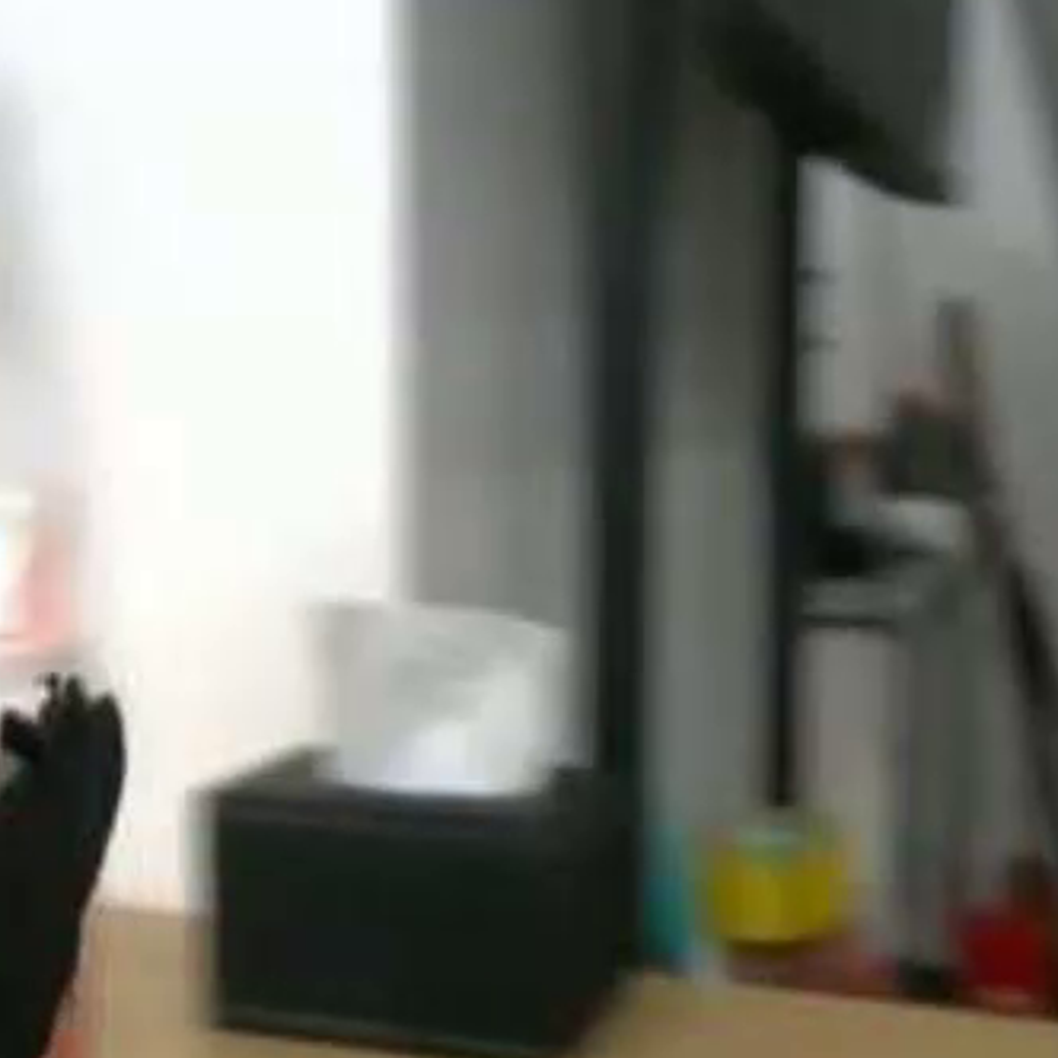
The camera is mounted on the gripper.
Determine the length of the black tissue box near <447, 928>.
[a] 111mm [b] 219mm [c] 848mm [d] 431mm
b
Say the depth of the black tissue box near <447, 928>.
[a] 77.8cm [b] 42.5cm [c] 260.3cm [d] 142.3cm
a
